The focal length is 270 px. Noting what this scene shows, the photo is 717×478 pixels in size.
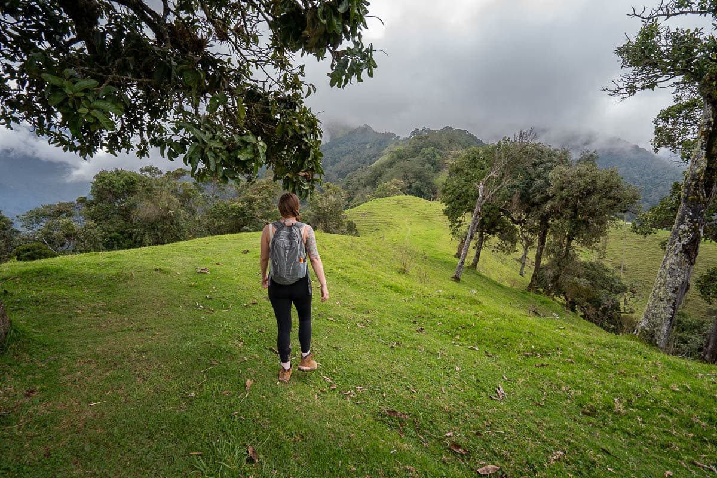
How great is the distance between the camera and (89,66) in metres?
3.10

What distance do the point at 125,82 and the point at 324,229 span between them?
3003 cm

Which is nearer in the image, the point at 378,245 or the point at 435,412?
the point at 435,412

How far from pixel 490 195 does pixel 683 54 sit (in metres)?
9.80

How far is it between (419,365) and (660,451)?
2.83m

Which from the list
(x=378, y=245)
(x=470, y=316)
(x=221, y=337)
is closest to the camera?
(x=221, y=337)

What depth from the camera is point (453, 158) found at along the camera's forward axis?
80.5 feet

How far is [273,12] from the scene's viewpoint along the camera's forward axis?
10.6ft

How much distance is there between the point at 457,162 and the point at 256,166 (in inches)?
879

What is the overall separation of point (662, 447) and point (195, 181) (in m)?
6.68

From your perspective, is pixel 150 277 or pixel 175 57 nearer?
pixel 175 57

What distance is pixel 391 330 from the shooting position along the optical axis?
6039 mm

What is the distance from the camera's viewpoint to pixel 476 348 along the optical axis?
216 inches

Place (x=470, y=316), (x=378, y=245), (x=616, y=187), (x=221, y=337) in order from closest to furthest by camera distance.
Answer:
(x=221, y=337) < (x=470, y=316) < (x=616, y=187) < (x=378, y=245)

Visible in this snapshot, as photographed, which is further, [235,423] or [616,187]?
[616,187]

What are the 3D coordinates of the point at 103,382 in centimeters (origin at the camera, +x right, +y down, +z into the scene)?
(-292, 165, 308)

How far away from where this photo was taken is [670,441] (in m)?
3.19

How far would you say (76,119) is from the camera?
221 cm

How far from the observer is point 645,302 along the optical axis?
3222cm

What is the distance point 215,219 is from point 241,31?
30092mm

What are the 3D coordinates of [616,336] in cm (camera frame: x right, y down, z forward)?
(673, 254, 700)

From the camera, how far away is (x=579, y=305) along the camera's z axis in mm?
19984

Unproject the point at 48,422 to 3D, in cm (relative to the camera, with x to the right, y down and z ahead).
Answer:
(-289, 171, 251)
